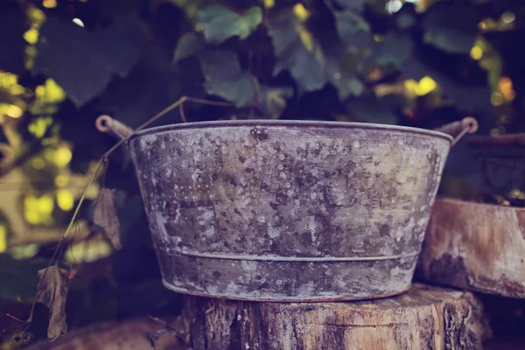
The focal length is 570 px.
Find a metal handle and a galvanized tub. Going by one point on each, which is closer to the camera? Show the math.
Metal handle: pixel (459, 128), depth: about 68.6 cm
Galvanized tub: pixel (289, 206), depth: about 56.1 cm
Comparison: 56.1 < 68.6
Answer: galvanized tub
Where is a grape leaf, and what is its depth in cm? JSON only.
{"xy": [87, 54], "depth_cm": 68.0}
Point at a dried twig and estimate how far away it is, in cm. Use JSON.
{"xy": [94, 177], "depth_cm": 61.6}
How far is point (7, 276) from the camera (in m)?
0.67
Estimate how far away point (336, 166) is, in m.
0.56
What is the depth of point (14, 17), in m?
0.70
